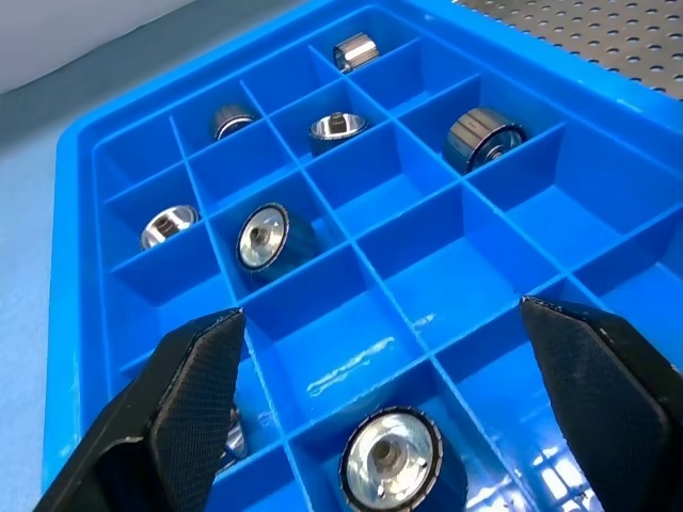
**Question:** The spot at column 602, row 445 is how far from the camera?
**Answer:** 2.9in.

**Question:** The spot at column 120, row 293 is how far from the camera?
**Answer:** 7.7in.

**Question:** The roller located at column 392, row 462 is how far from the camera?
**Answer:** 5.0in.

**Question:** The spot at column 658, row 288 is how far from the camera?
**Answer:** 6.2in.

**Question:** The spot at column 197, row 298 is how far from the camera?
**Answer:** 8.6in.

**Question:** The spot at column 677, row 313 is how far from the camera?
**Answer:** 6.0in.

